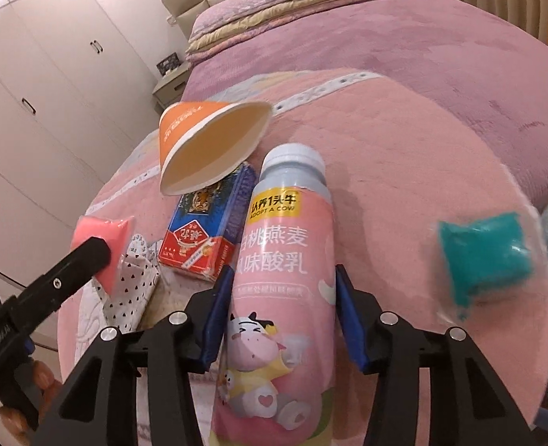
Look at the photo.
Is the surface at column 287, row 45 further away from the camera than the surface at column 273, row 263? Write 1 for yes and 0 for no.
1

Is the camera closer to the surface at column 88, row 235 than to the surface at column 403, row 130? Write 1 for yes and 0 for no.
1

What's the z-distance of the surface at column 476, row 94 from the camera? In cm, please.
34.0 centimeters.

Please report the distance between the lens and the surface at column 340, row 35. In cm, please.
It's roughly 68.1 centimeters from the lens.

